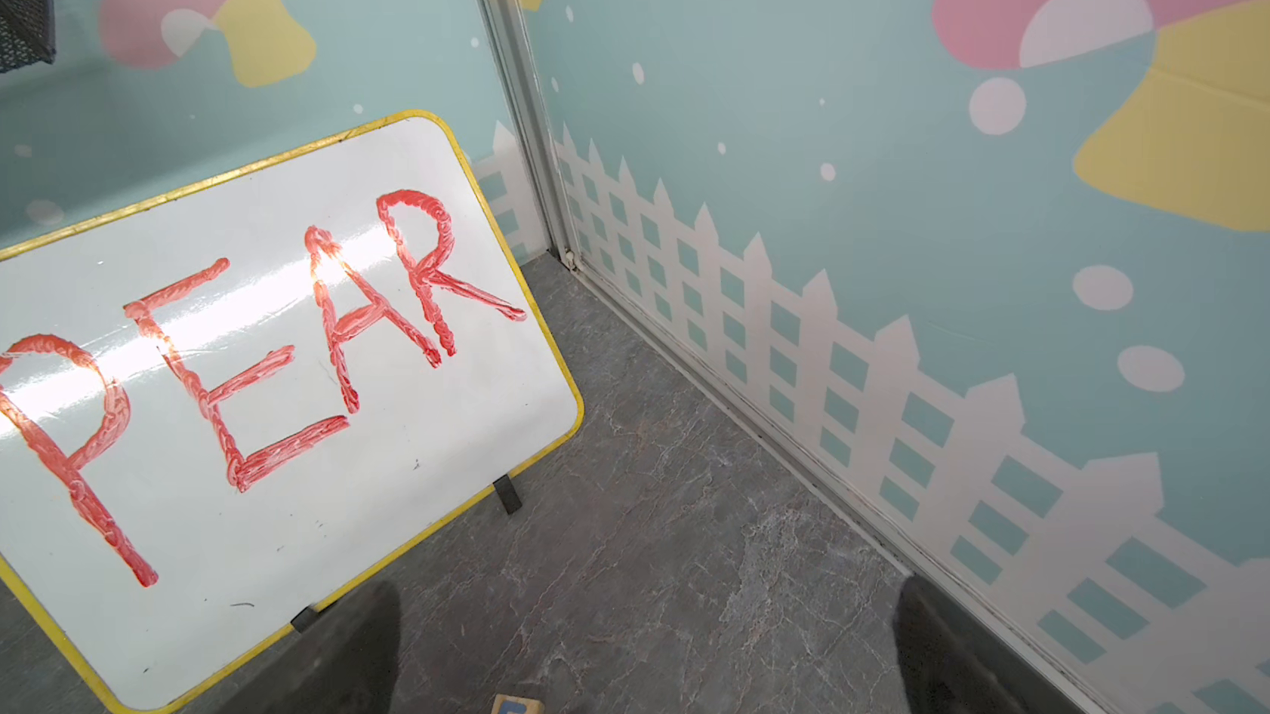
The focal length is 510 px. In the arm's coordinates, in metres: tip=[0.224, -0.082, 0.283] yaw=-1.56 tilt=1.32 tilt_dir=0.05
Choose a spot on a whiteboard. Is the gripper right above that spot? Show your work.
Whiteboard: at (249, 403)
Spot straight below the gripper: below the image
Offset right in the image ≈ -0.301 m
Offset up in the image ≈ 0.193 m
Image right, in the arm's axes = (cos(yaw), sin(yaw)) = (cos(-1.56), sin(-1.56)) = (0.011, -1.000)
Image up, in the arm's axes = (-sin(yaw), cos(yaw)) = (1.000, 0.011)
Move = offset right × image right + offset up × image up = -0.301 × (0.011, -1.000) + 0.193 × (1.000, 0.011) = (0.190, 0.303) m
New position = tip + move = (0.224, -0.082) + (0.190, 0.303) = (0.414, 0.221) m
Distance to move = √(0.190² + 0.303²) = 0.358 m
Lined up (within 0.02 m)? 0.358 ≥ 0.02, so no
